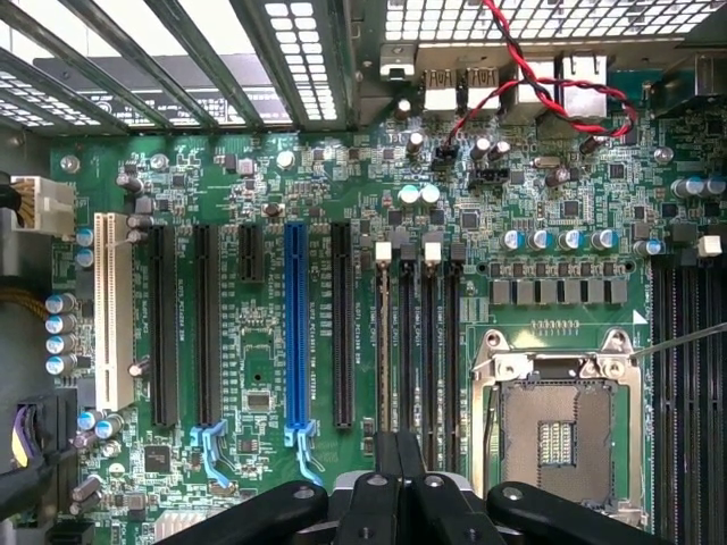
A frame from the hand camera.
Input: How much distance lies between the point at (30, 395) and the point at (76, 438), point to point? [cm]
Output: 3.0 cm
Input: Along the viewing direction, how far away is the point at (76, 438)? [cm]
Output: 19.4 cm
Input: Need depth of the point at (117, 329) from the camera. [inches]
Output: 7.6 in
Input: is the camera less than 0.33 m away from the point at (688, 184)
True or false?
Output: true
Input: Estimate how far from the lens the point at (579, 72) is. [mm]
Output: 172 mm
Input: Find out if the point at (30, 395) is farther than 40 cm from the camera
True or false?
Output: false
